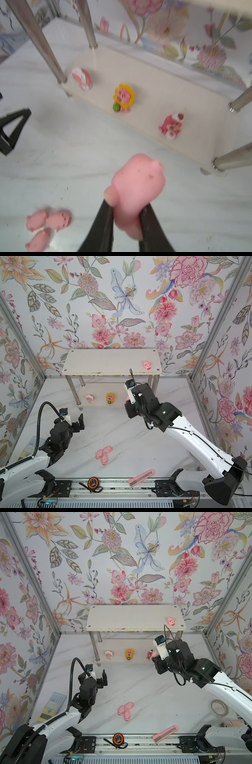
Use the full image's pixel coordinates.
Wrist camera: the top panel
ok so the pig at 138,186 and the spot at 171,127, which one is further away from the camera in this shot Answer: The spot at 171,127.
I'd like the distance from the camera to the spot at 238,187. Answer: ~0.358 m.
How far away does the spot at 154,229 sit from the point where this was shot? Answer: ~0.067 m.
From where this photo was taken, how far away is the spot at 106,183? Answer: ~0.370 m.
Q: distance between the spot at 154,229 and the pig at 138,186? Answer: ~0.020 m.
